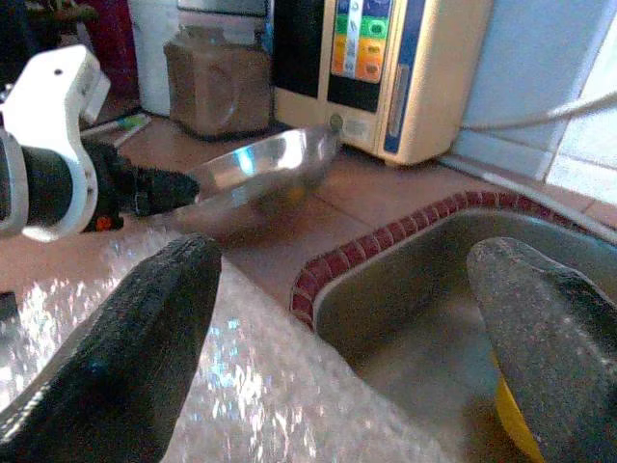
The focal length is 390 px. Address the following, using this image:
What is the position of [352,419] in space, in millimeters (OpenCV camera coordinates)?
(18, 71, 140)

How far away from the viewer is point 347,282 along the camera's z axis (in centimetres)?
29.6

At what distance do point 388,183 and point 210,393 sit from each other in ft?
1.022

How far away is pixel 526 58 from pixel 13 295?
53.1 centimetres

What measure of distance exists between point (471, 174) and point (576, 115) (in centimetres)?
12.3

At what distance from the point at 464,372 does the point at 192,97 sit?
1.421ft

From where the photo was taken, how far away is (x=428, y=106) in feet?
1.295

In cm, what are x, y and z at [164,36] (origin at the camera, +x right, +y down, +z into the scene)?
(-18.7, -25.4, 51.6)

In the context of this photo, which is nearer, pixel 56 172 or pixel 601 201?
pixel 56 172

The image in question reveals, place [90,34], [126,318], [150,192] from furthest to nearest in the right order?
[90,34] → [150,192] → [126,318]

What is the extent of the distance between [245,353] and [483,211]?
32.9cm

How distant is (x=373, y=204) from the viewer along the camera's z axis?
1.221 ft

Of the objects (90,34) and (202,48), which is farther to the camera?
(90,34)

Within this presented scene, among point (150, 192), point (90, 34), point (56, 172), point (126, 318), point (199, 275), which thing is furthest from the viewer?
point (90, 34)

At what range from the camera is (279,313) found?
0.185m

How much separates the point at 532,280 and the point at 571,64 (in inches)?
17.88

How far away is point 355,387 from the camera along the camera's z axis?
0.152 m

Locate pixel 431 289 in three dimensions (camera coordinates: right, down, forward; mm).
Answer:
(138, 70, 416)

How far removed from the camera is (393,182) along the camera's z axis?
1.368ft

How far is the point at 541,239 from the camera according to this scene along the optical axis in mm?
386

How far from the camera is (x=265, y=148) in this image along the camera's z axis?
346mm

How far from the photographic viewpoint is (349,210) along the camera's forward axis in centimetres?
35.8

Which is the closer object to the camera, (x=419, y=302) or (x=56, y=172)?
(x=56, y=172)
